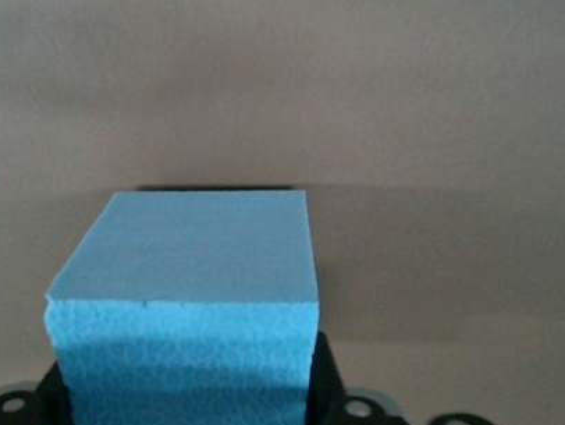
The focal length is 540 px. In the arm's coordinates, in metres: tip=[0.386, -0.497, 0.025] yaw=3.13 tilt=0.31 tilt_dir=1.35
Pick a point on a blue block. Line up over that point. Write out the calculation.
Blue block: pixel (182, 307)
Where the gripper would land: (201, 377)
Error right in the picture ≈ 0.003 m
Error up in the picture ≈ 0.053 m
Picture right, in the arm's axes = (cos(yaw), sin(yaw)) = (cos(3.13), sin(3.13)) = (-1.000, 0.012)
Picture up, in the arm's axes = (-sin(yaw), cos(yaw)) = (-0.012, -1.000)
Move = error right × picture right + error up × picture up = 0.003 × (-1.000, 0.012) + 0.053 × (-0.012, -1.000) = (-0.004, -0.053) m
Goal = tip + move = (0.386, -0.497) + (-0.004, -0.053) = (0.382, -0.550) m
Distance to move = √((-0.004)² + (-0.053)²) = 0.053 m
Lined up before the move (within 0.02 m)? 0.053 ≥ 0.02, so no
